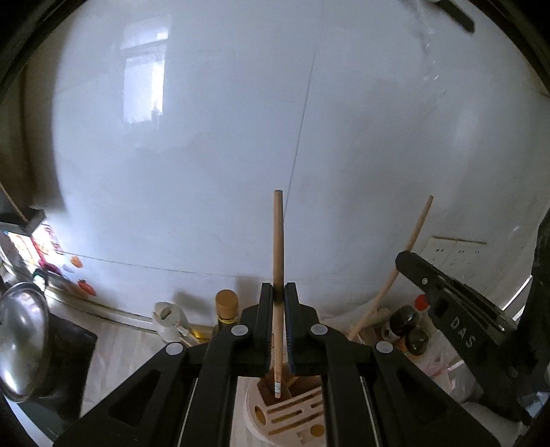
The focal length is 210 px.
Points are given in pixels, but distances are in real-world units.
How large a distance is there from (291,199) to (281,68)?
14.8cm

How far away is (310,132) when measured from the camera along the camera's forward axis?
19.6 centimetres

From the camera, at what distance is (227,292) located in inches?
11.26

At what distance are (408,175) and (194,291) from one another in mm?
379

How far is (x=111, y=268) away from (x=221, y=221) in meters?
0.254

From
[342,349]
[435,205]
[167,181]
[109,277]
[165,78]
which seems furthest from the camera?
[109,277]

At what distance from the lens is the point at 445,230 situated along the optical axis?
28.9 cm

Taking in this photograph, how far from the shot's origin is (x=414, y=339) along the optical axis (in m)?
0.308

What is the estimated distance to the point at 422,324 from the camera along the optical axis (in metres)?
0.316

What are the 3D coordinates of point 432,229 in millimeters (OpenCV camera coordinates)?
(269, -7, 285)

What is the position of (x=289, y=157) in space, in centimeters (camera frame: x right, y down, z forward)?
(1.6, -8.1, 21.3)

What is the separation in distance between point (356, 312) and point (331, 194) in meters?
0.255

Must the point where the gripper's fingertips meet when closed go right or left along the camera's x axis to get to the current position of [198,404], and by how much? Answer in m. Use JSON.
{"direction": "left", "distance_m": 0.020}

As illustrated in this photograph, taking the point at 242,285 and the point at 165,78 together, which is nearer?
the point at 165,78

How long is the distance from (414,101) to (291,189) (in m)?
0.188

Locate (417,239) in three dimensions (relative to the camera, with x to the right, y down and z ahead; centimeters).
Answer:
(24.2, 1.0, 29.6)

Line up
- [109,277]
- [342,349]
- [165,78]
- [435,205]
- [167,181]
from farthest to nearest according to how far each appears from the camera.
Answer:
[109,277] → [435,205] → [167,181] → [165,78] → [342,349]

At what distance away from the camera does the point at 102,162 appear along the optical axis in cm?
18.8

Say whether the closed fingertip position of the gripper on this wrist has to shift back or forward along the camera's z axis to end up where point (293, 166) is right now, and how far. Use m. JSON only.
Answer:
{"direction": "forward", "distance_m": 0.089}

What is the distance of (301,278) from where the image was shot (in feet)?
1.084

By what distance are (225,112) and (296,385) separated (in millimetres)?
338

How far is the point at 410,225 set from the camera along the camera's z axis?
276mm

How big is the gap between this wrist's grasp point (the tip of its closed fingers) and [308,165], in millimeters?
145

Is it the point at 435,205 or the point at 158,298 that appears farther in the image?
the point at 158,298

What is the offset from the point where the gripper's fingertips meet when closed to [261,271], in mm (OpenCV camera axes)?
(-21, 23, 186)

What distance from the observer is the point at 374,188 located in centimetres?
23.8

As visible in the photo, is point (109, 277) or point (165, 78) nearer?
point (165, 78)
